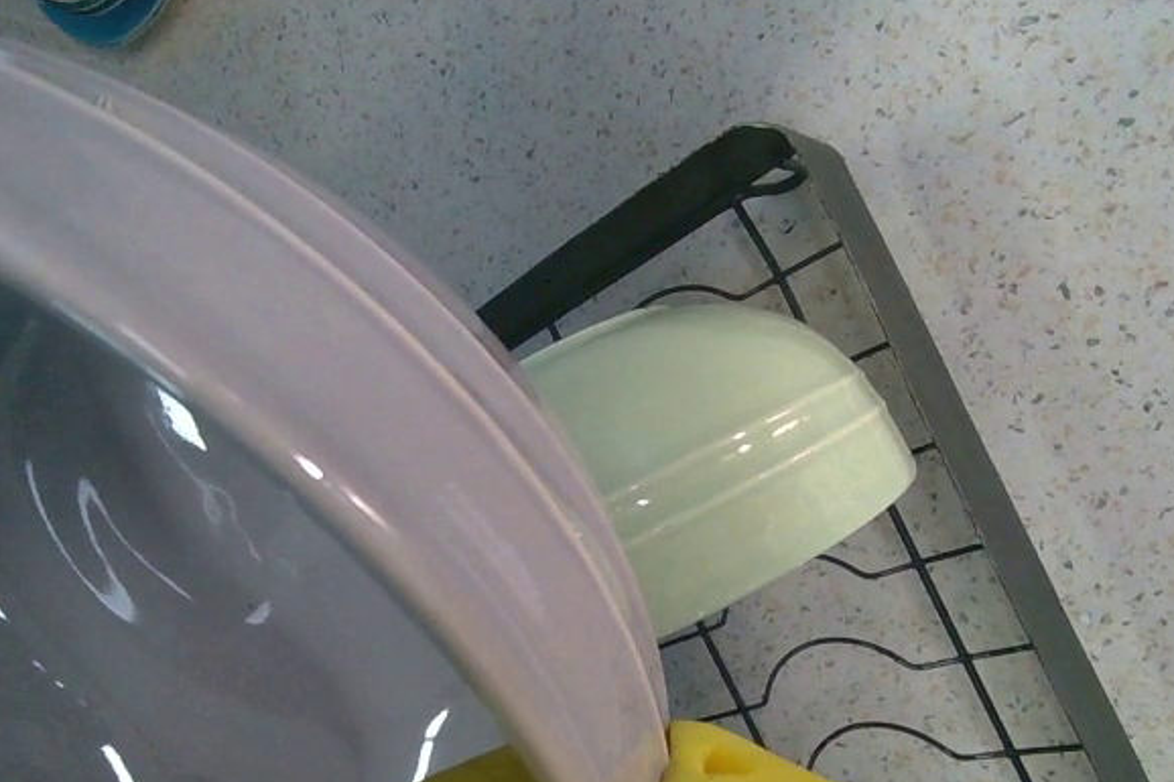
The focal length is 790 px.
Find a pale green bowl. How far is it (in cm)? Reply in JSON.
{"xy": [734, 439], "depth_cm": 16.9}
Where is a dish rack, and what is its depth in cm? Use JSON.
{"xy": [933, 606], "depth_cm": 28.6}
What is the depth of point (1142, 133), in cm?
22.4
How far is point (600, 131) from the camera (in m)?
0.312
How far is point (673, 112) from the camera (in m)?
0.295
